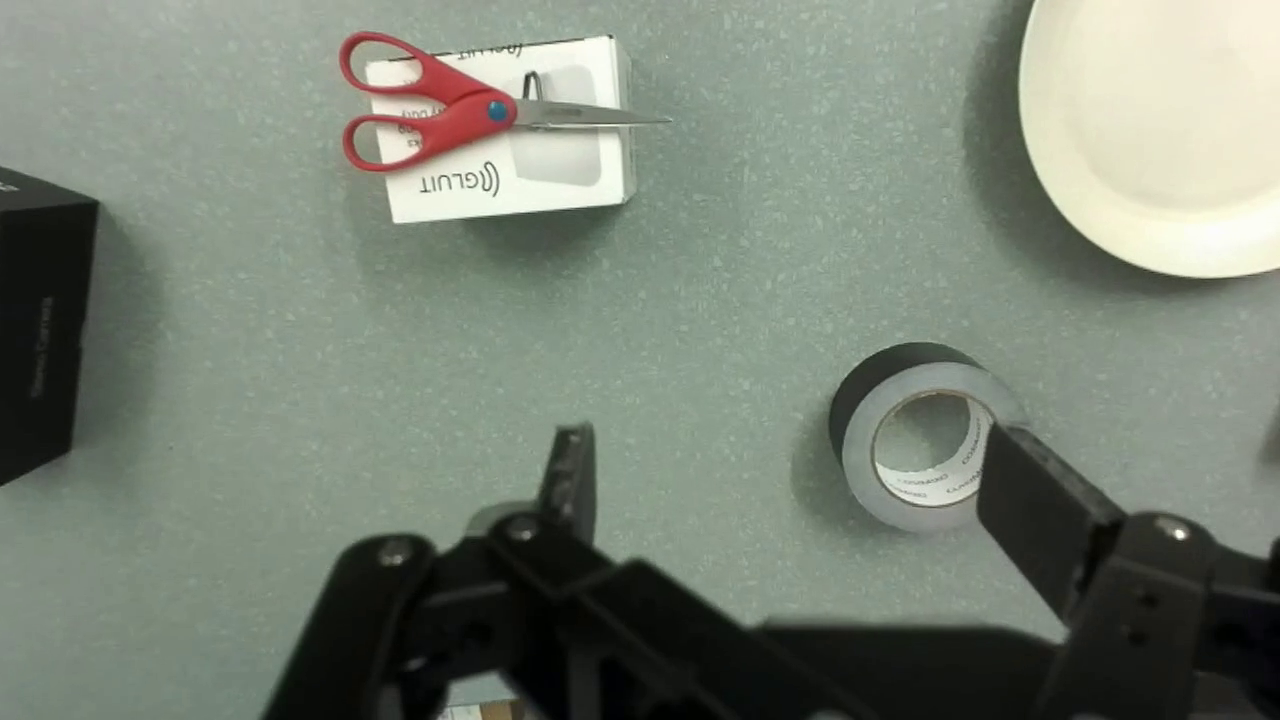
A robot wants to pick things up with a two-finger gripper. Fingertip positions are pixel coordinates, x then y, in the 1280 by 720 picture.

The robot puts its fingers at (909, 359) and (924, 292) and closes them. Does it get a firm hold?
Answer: No

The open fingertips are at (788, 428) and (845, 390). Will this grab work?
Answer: No

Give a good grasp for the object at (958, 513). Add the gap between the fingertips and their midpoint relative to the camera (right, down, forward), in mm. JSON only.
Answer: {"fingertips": [[829, 480], [885, 443]], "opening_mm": 46, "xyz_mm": [149, 69, 509]}

